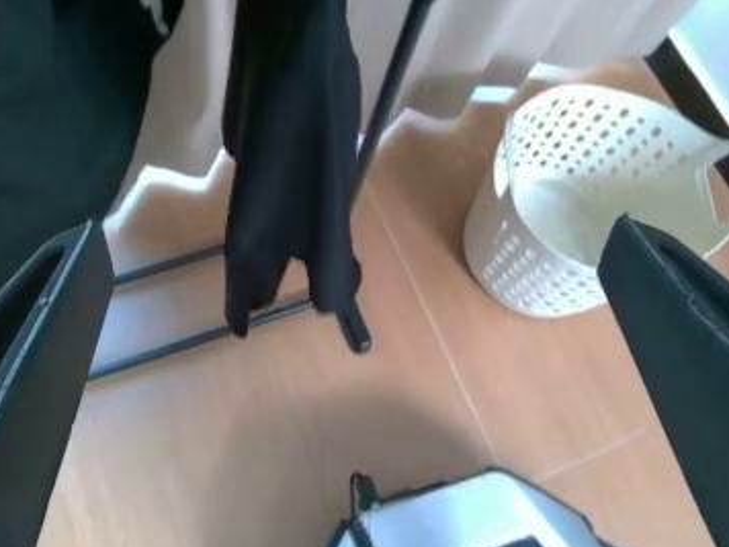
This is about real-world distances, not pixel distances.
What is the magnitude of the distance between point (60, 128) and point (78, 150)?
4.0 centimetres

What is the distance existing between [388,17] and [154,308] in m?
0.69

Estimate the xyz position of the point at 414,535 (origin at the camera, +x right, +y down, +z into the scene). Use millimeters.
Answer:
(68, 371, 950)

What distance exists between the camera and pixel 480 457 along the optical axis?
1278 millimetres

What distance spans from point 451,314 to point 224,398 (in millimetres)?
488

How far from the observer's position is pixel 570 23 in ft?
4.74

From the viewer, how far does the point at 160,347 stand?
1236 mm

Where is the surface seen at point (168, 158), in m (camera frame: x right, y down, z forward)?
(-0.395, -0.231, 1.308)

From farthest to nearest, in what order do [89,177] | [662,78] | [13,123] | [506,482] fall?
[662,78] → [506,482] → [89,177] → [13,123]

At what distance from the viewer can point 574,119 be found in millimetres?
1319

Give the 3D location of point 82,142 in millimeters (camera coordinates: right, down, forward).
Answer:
(-212, -99, 483)

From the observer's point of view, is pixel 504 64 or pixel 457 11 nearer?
pixel 457 11

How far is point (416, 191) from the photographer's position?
58.82 inches

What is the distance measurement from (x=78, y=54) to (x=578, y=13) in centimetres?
123.3

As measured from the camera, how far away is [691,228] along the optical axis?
4.211ft

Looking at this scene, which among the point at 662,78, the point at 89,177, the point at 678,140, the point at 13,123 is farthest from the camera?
the point at 662,78

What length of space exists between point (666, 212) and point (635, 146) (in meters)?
0.14

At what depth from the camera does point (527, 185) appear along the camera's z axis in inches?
58.06

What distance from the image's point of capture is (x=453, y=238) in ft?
4.79

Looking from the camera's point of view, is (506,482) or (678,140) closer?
(506,482)

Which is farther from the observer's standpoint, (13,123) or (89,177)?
(89,177)

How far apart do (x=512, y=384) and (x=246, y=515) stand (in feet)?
1.89

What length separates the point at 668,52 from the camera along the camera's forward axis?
1698 mm
